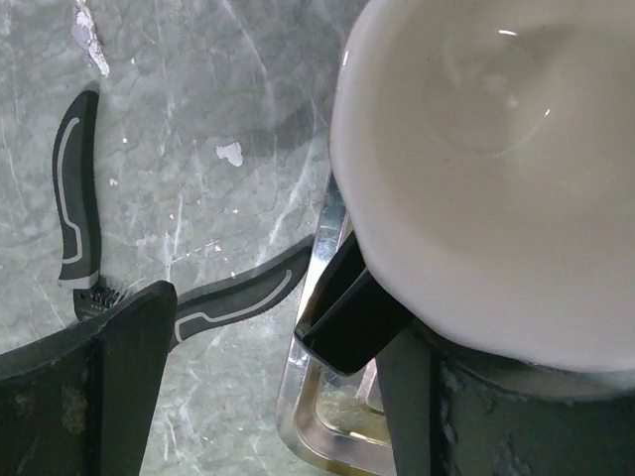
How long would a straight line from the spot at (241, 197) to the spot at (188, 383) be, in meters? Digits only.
0.122
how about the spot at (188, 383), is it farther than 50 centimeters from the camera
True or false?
false
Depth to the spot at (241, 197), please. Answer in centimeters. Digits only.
19.8
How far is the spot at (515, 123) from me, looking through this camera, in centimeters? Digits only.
14.4
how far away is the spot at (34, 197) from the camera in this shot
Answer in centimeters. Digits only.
21.2
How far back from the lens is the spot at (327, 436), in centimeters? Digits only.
24.2
